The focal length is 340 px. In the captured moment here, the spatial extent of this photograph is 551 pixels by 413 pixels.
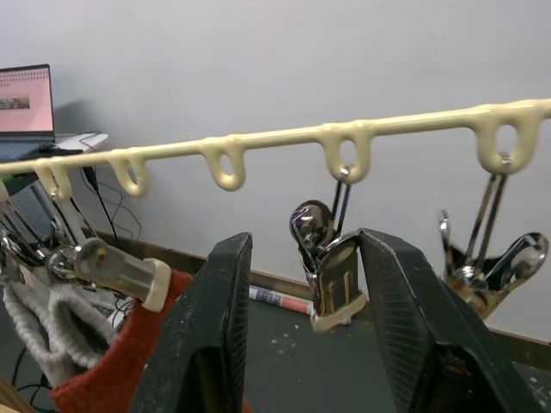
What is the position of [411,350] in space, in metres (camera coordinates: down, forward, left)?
(0.029, 0.067, -0.027)

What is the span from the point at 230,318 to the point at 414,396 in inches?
1.58

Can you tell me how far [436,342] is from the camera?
0.193 ft

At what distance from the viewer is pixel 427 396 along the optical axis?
0.064m

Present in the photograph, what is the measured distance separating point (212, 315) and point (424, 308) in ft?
0.134

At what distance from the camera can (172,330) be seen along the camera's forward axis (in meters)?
0.063

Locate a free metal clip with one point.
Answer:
(332, 272)

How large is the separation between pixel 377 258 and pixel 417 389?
0.033 m

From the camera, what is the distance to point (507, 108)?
9.4 cm

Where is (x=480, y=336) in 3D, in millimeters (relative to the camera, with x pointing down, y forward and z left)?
(24, 60, -38)

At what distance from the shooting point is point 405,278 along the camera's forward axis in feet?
0.233

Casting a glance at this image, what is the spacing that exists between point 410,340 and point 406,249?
0.023 metres

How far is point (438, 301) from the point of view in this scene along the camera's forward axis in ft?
0.214

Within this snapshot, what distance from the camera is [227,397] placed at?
0.064 metres

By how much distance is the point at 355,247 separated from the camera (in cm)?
10.9
